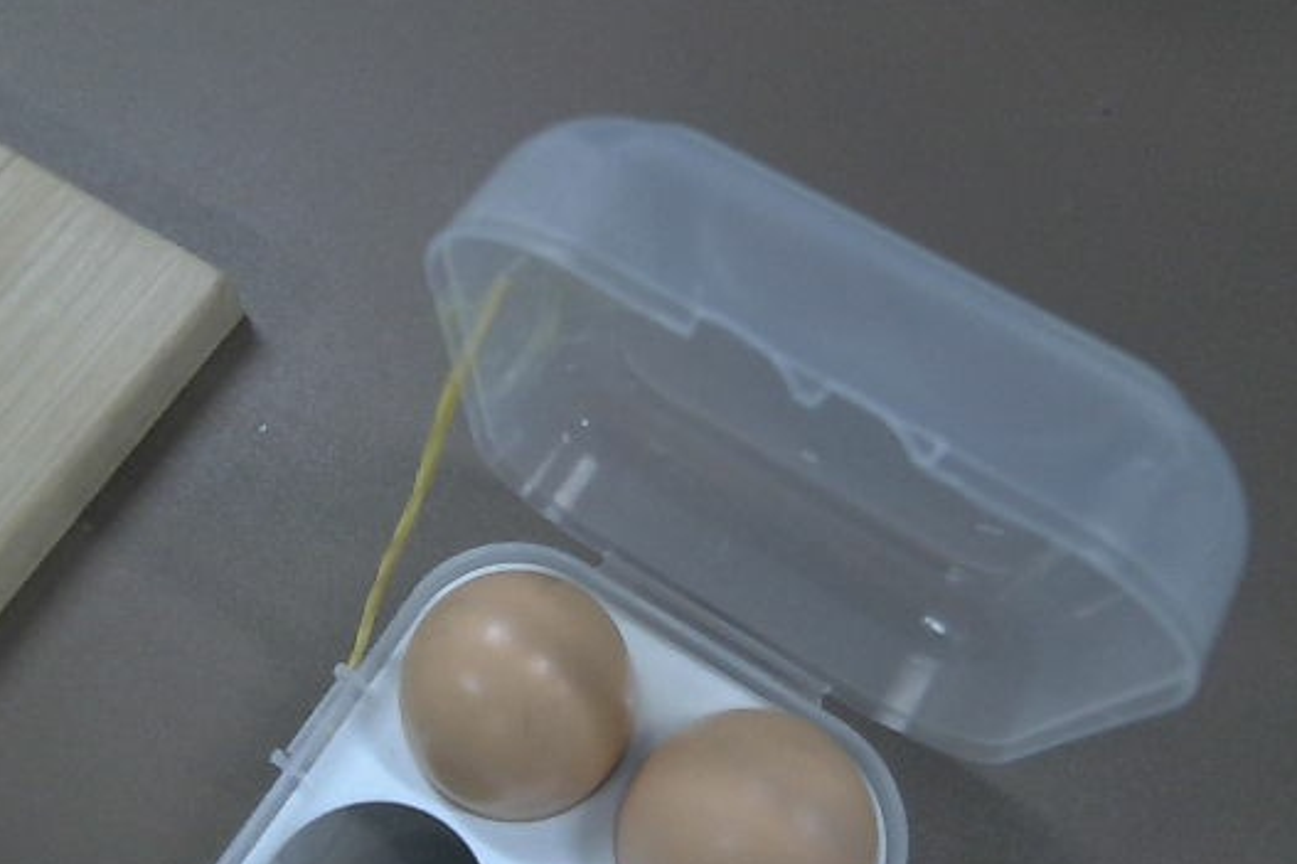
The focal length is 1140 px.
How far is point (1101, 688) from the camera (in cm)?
14.6
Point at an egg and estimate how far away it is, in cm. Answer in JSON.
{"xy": [749, 820], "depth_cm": 17.8}
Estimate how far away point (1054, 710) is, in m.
0.163
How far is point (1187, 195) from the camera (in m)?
0.291
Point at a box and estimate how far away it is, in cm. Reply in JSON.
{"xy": [781, 348], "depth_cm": 11.7}
